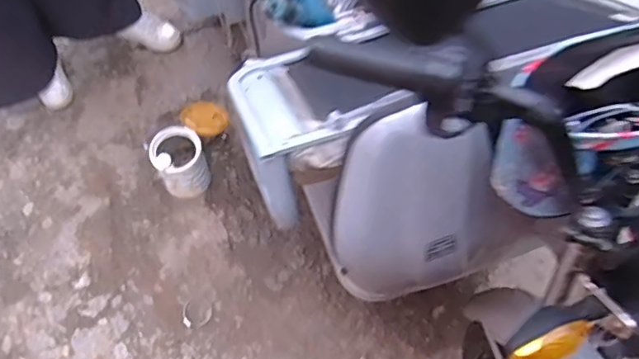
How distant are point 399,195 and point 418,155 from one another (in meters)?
0.061

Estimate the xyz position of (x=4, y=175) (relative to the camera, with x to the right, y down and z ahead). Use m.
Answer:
(-0.862, -0.011, 1.483)

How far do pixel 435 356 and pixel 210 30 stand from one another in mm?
1189

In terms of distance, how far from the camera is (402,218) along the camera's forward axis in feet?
2.376

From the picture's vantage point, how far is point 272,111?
853 mm

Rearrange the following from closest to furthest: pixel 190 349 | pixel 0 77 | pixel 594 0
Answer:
pixel 594 0
pixel 190 349
pixel 0 77

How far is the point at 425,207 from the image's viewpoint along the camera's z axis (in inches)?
28.33

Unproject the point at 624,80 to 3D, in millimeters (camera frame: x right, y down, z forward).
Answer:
(354, -115, 641)

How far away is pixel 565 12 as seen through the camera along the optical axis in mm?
1025

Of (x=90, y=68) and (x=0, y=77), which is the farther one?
(x=90, y=68)

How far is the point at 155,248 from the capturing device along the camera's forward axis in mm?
1413

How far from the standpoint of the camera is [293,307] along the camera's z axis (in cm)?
136.5

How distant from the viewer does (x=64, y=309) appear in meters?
1.325

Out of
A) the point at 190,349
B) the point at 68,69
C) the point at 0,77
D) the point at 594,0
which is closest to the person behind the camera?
the point at 594,0

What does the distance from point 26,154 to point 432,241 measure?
1252 millimetres

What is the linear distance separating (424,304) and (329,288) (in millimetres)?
238

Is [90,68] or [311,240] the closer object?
[311,240]

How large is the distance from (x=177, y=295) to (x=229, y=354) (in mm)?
198

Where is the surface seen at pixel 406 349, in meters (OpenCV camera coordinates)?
(0.209, 0.408, 1.313)

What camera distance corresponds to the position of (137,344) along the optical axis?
4.272 ft

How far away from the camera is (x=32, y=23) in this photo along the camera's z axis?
55.90 inches

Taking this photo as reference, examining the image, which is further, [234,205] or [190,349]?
[234,205]

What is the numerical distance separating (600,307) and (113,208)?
120.2 centimetres
